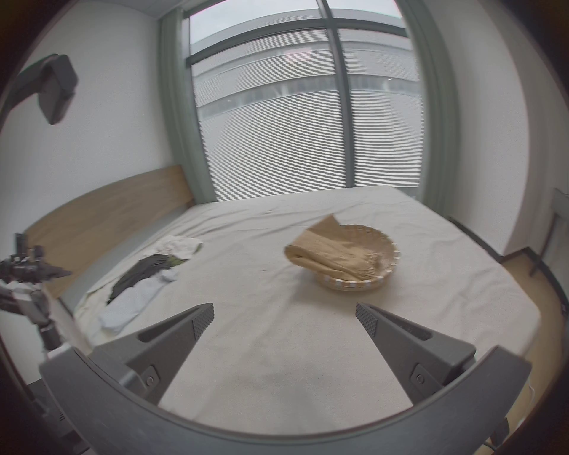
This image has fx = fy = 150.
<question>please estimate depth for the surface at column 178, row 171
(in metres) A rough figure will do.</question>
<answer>1.30 m.</answer>
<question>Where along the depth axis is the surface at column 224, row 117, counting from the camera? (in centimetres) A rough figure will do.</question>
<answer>122 cm.</answer>
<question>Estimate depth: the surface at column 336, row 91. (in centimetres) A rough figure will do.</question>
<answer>102 cm.</answer>
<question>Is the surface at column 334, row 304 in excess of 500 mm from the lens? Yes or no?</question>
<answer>No.</answer>
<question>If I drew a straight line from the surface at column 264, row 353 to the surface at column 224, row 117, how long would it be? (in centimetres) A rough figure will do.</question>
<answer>172 cm.</answer>
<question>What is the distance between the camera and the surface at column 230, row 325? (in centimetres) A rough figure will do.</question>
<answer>34 cm.</answer>
